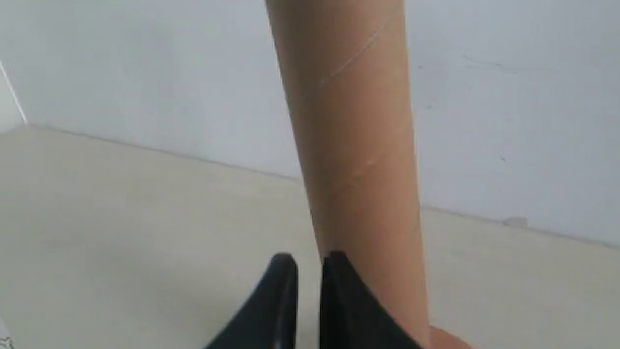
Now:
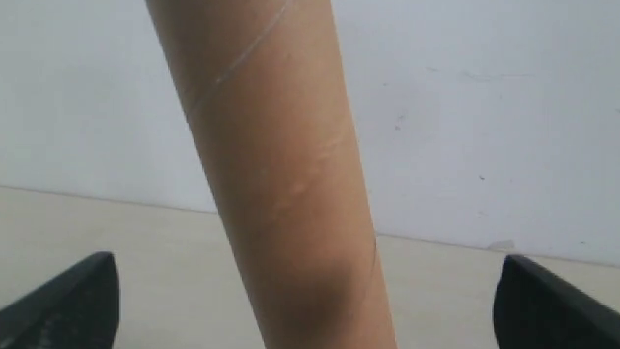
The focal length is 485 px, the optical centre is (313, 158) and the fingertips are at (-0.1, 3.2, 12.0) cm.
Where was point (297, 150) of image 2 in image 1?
[373, 132]
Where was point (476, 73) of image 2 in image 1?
[502, 64]
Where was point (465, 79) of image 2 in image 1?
[493, 69]
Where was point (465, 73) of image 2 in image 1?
[493, 64]
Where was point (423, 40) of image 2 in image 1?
[459, 31]
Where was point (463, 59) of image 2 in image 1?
[493, 52]
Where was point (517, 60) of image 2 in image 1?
[542, 56]
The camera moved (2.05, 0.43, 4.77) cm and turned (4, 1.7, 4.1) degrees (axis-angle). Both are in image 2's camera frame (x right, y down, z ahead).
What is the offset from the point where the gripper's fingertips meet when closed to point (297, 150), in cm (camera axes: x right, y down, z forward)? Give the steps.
Match in image 1: (373, 132)
Lens distortion: small
With the camera's turn undone = (373, 132) rotated by (-4, -1.7, -4.1) degrees = (358, 162)
Shift in x = 358 - 297 = 61 px
Pixels from centre = 358 - 313 = 45 px
Depth = (focal length * move right - pixels from centre * move ahead) / shift = (485 * 2.05 - 45 * 4.77) / 61 = (994.25 - 214.65) / 61 = 779.6 / 61 = 12.8 cm
Right of the camera = (x - centre x) * depth / focal length = (297 - 313) * 12.8 / 485 = -0.4 cm
Down from the camera = (y - centre y) * depth / focal length = (150 - 158) * 12.8 / 485 = -0.2 cm
From the fingertips = (right, down, depth) - fingertips = (-0.4, -0.2, 12.8) - (-0.1, 3.2, 12.0) = (-0.3, -3.4, 0.8) cm
Is that point where the fingertips would close? no
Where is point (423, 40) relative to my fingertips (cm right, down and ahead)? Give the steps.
Match in image 1: (459, 31)
Lens distortion: small, but there's too little parallax to triangulate reliably
Estimated depth ~ 35.0 cm
Right of the camera = (x - centre x) * depth / focal length = (423 - 313) * 35.0 / 485 = 7.9 cm
Down from the camera = (y - centre y) * depth / focal length = (40 - 158) * 35.0 / 485 = -8.5 cm
From the fingertips = (right, down, depth) - fingertips = (7.9, -8.5, 35.0) - (-0.1, 3.2, 12.0) = (8.0, -11.7, 23.0) cm
Is that point where the fingertips would close? no
